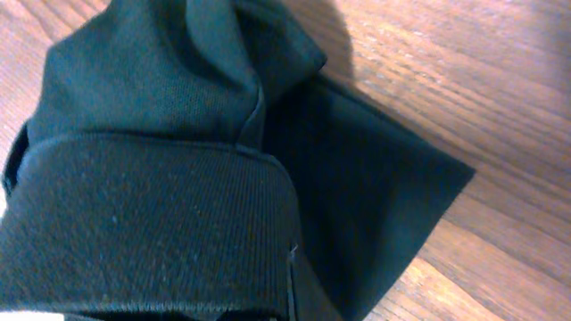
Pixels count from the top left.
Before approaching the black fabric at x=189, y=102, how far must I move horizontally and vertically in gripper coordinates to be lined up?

Left 3.7 cm, up 4.4 cm

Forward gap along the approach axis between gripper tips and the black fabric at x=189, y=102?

4.3 cm

